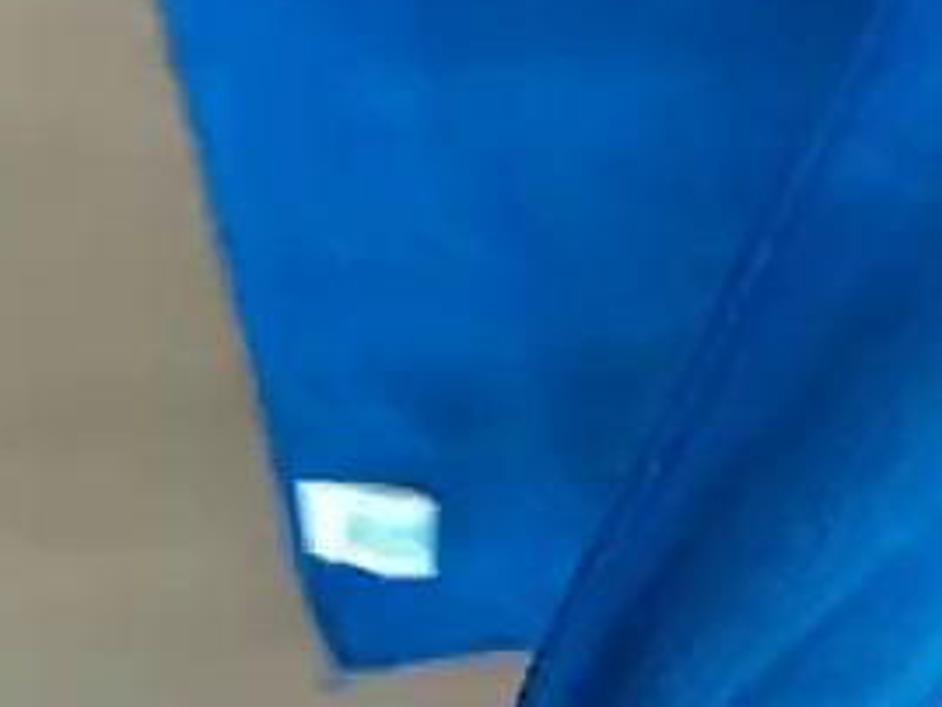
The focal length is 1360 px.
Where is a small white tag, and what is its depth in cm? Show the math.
Position in the image: (383, 530)
Opposite edges: (299, 526), (436, 535)
Size in pixels = √((436 − 299)² + (535 − 526)²) = 137 px
True size ≈ 3.5 cm
Distance = focal length × true size / size in pixels = 1360 × 3.5 / 137 = 34.7 cm
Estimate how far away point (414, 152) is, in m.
0.301
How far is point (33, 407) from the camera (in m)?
0.344
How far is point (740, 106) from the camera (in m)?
0.292
